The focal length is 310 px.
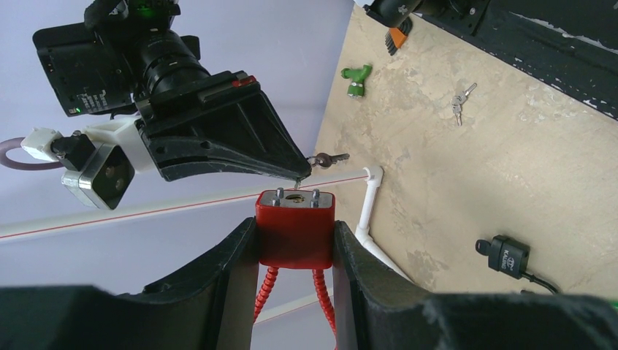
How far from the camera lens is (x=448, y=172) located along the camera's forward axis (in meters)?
0.59

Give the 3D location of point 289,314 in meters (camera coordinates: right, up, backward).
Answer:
(-0.053, -0.381, -0.853)

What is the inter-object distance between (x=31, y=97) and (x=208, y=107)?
681 mm

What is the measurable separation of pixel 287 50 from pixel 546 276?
28.65 inches

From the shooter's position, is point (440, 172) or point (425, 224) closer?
point (440, 172)

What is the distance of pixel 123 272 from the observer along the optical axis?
2.752 ft

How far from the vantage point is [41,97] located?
0.68 meters

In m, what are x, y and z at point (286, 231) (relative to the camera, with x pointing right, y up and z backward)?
(-0.009, -0.023, -0.129)

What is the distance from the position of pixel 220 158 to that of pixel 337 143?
2.303ft

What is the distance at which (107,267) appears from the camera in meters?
0.84

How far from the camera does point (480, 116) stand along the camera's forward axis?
0.52m

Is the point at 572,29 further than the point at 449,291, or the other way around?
the point at 449,291

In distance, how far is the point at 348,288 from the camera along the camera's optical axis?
0.274 ft

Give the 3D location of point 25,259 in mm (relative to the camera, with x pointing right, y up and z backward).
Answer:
(-721, -216, -801)

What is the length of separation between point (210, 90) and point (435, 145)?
491mm

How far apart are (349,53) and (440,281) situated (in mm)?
596

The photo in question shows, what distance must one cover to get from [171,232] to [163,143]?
82.4 centimetres

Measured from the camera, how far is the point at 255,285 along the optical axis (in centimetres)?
12.2

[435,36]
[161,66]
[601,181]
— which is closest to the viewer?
[161,66]

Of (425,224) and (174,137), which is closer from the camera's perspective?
(174,137)

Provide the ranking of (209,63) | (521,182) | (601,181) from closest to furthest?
1. (601,181)
2. (521,182)
3. (209,63)

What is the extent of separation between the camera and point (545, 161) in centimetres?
44.0

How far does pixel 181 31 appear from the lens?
2.285ft
